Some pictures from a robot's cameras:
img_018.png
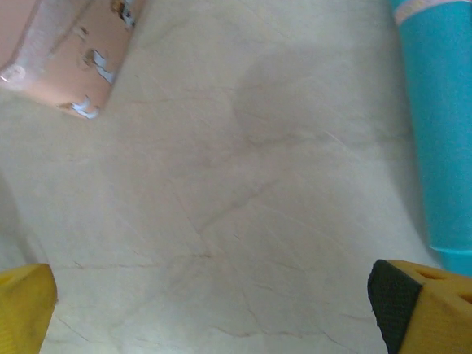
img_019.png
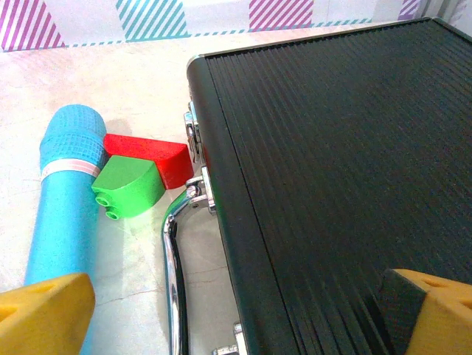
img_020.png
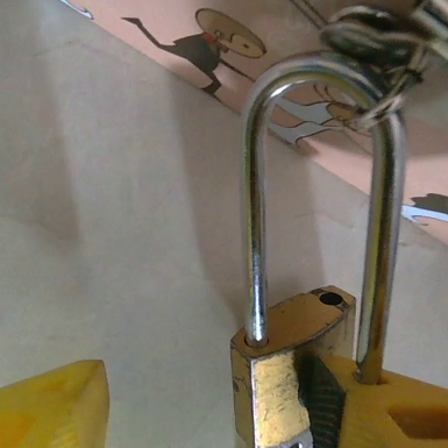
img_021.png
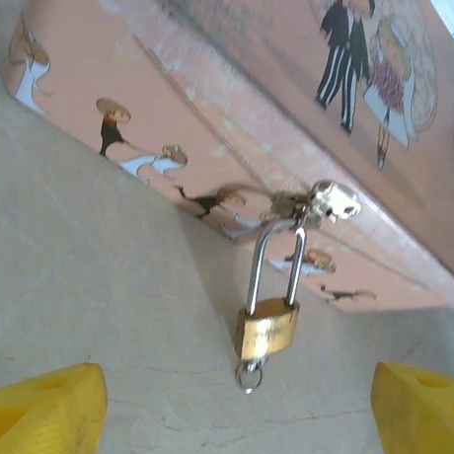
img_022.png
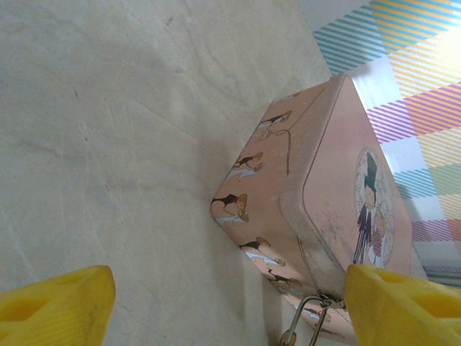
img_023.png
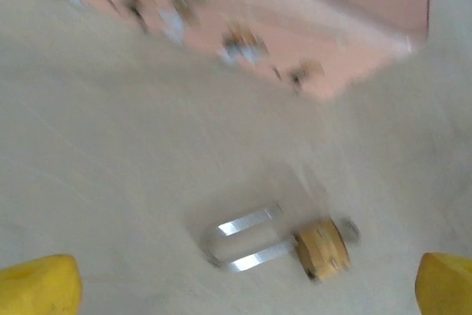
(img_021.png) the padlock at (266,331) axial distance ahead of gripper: 7 cm
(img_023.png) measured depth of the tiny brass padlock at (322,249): 21 cm
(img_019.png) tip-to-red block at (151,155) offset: 6 cm left; 0 cm up; 11 cm forward
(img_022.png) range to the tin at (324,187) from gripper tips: 13 cm
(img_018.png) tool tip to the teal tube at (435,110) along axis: 10 cm
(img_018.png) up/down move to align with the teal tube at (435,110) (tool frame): 2 cm up
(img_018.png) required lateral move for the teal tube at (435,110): Right
